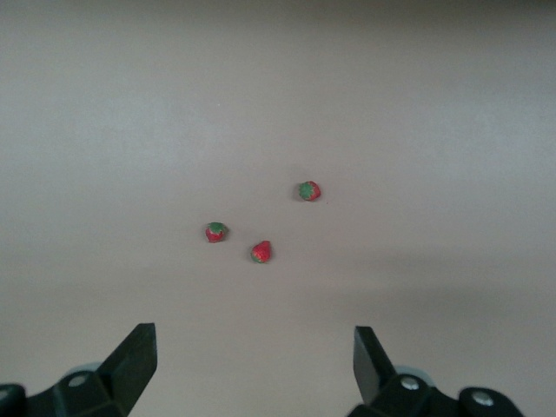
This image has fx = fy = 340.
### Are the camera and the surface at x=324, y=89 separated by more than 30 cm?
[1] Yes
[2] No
1

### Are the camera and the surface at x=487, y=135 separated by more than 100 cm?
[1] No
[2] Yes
1

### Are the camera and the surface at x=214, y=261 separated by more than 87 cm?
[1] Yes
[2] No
2

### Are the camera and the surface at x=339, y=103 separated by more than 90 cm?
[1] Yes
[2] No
2

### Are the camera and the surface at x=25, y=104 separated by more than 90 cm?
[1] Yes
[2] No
2

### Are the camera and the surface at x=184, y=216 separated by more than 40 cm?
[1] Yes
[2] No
1

